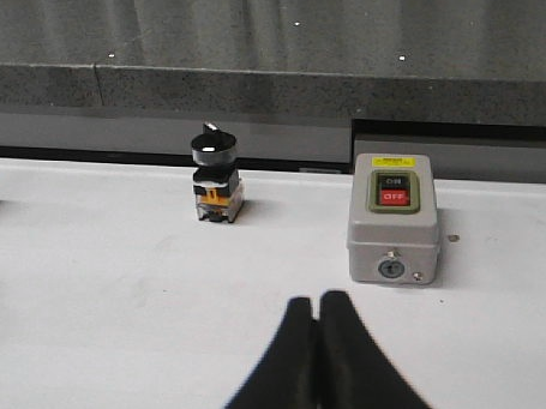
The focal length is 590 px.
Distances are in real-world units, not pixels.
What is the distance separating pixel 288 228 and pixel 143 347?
15.1 cm

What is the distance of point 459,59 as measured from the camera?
50.7 cm

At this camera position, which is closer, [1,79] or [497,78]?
[497,78]

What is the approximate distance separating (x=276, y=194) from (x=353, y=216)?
13.7 cm

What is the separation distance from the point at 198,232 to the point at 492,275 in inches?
8.81

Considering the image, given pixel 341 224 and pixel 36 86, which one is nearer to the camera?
pixel 341 224

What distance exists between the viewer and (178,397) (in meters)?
0.334

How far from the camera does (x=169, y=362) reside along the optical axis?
0.356 metres

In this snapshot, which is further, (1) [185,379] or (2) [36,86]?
(2) [36,86]

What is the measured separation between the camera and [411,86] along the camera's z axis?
1.547 ft

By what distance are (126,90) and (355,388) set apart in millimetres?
487

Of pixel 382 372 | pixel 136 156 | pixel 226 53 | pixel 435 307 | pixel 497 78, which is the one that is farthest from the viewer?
pixel 136 156

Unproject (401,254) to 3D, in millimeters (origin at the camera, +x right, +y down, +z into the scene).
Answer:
(85, 33, 384)

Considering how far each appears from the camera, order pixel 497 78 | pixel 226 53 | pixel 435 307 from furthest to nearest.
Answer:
pixel 226 53 > pixel 497 78 > pixel 435 307

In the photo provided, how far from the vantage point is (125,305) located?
401mm

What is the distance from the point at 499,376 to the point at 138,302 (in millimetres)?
231

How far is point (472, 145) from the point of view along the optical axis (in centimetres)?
50.2

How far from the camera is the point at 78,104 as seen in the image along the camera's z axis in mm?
549

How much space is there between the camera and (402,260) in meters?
0.384

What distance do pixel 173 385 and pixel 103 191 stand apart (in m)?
0.244

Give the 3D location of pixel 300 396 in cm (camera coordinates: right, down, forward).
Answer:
(0.4, 2.5, 7.9)

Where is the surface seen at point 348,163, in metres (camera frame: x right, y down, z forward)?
(0.070, -0.038, 0.542)

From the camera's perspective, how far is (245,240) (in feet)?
1.502
